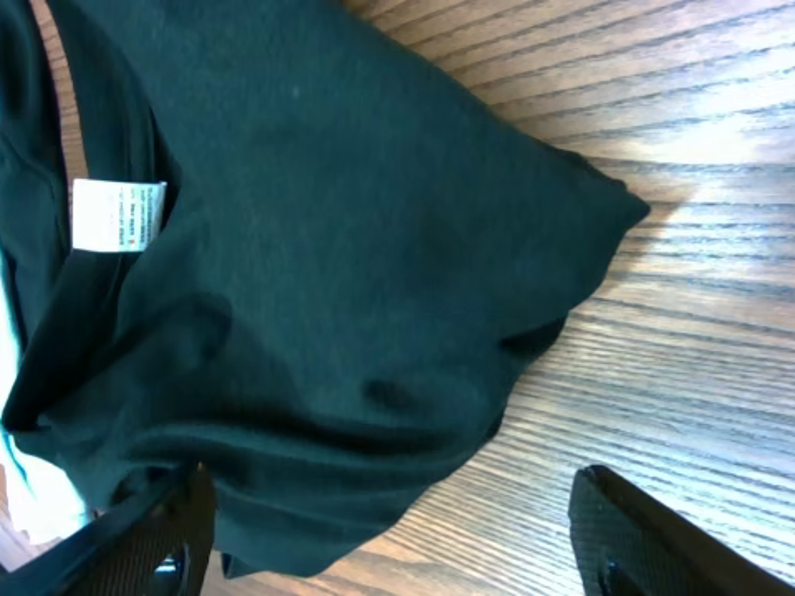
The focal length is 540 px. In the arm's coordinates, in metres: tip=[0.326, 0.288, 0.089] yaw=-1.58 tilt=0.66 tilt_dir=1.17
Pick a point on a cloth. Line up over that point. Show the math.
Cloth: pixel (298, 350)
Going straight down, the gripper lands at: (514, 399)
Gap right in the picture: about -0.056 m
Gap up in the picture: about 0.008 m
Picture right, in the arm's axes = (cos(yaw), sin(yaw)) = (cos(-1.58), sin(-1.58)) = (-0.009, -1.000)
Picture up, in the arm's axes = (-sin(yaw), cos(yaw)) = (1.000, -0.009)
Move = gap right * picture right + gap up * picture up = -0.056 * (-0.009, -1.000) + 0.008 * (1.000, -0.009) = (0.009, 0.056) m
Target = tip + move = (0.326, 0.288) + (0.009, 0.056) = (0.335, 0.344) m
Length of the move = sqrt(0.009^2 + 0.056^2) = 0.057 m
Lined up to begin with (within 0.02 m)? 0.057 >= 0.02, so no
